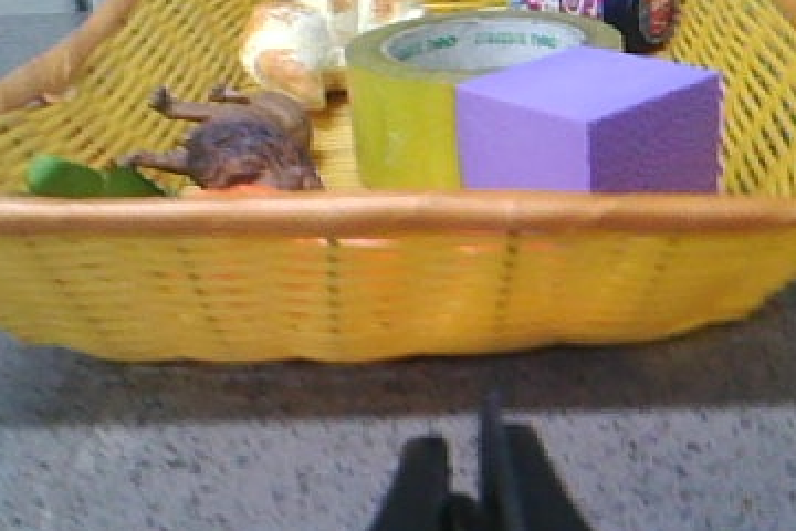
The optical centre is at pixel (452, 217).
Locate the tape in 3D relative to the camera. Output x, y, z in cm, where the axes are x right, y down, z forward.
=> -2.4, -4.1, 39.8
